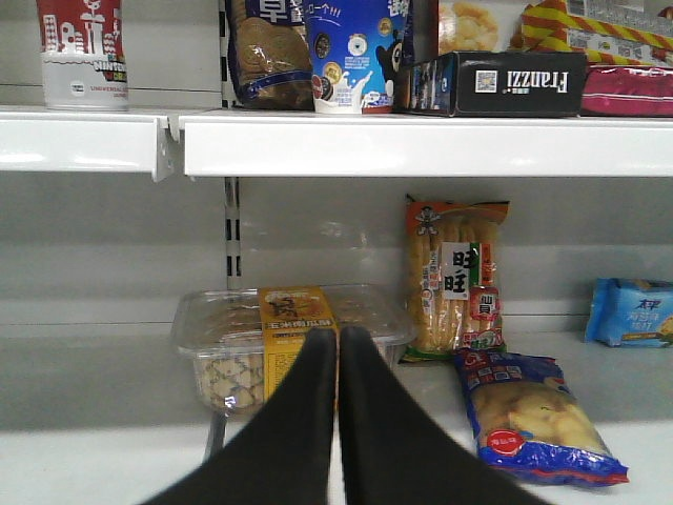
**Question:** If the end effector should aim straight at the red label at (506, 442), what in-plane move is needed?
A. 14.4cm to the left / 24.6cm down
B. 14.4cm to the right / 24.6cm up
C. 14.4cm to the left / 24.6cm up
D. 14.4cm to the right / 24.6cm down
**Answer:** D

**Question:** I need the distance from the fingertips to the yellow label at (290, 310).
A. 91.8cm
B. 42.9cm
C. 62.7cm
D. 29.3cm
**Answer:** B

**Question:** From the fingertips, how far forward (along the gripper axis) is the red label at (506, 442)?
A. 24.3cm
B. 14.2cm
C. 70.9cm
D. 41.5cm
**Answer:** A

